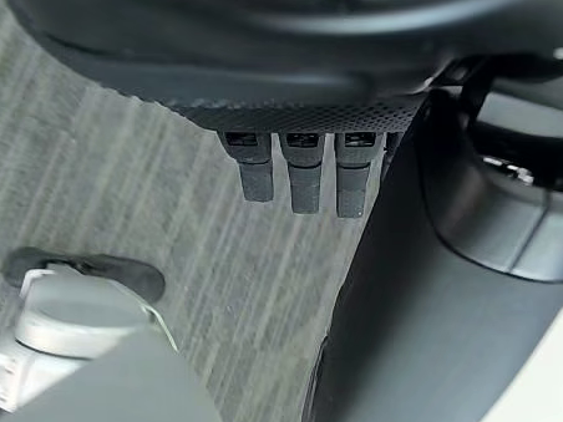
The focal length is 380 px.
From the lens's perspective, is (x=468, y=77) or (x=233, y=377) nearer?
(x=468, y=77)

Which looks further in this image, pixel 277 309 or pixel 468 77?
pixel 277 309

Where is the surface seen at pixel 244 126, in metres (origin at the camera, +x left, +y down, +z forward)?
(0.010, -0.025, 0.112)

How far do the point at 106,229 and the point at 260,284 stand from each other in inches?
9.23

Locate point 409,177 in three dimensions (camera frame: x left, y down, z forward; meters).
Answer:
(-0.020, -0.005, 0.058)

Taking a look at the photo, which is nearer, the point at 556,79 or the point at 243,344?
the point at 556,79

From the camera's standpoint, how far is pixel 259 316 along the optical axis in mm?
624

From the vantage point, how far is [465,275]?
0.172 feet

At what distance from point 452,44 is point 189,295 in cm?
57.1

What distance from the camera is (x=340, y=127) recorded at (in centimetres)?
11.0

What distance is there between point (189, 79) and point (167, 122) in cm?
51.7

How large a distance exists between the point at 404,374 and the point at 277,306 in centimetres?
58.9

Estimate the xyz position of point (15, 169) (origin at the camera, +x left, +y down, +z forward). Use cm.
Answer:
(30.9, -4.9, 48.8)

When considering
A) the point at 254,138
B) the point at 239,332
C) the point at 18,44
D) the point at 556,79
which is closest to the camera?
the point at 556,79

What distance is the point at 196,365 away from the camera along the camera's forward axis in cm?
58.9

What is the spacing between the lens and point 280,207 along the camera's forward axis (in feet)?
2.047

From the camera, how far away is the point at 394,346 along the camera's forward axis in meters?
0.062

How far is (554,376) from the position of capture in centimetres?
43.3

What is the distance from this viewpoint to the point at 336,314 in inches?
3.06

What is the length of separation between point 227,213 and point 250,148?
45.5 centimetres

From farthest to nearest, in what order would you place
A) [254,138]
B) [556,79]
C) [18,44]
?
1. [18,44]
2. [254,138]
3. [556,79]

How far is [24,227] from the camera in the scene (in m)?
0.496
